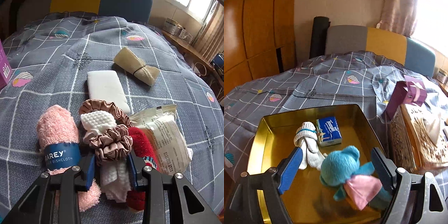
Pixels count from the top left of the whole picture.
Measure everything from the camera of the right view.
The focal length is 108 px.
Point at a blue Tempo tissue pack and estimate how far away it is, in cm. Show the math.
Pixel: (329, 131)
Opposite edges: (318, 133), (339, 129)
Size in pixels = sqrt((339 - 318)^2 + (133 - 129)^2) = 21 px
True size: about 4.9 cm
Distance from the camera = focal length * true size / size in pixels = 108 * 4.9 / 21 = 25.2 cm
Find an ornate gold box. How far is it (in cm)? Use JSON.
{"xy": [425, 136], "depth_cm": 14.8}
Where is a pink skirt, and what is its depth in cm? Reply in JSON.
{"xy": [363, 189], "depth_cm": 14.7}
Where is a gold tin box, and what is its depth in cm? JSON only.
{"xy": [272, 136], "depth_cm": 27.3}
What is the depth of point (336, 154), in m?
0.171
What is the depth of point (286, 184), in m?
0.068
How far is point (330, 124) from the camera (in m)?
0.270
